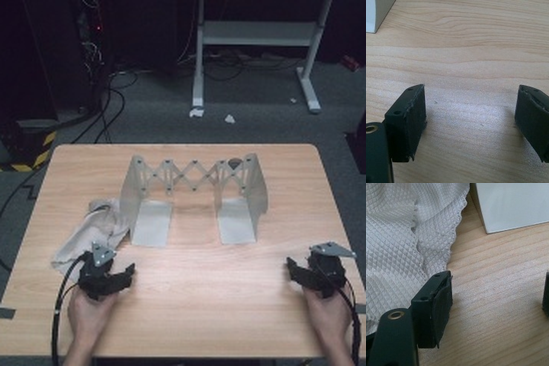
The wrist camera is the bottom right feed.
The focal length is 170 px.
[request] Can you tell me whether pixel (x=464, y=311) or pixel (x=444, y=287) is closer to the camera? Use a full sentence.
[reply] When pixel (x=464, y=311) and pixel (x=444, y=287) are compared by distance to the camera, the closer is pixel (x=444, y=287).
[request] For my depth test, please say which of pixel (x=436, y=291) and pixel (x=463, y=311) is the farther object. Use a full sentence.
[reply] When pixel (x=436, y=291) and pixel (x=463, y=311) are compared by camera distance, the farther is pixel (x=463, y=311).
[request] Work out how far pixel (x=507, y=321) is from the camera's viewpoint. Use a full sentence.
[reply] The estimated depth of pixel (x=507, y=321) from the camera is 9.8 cm.
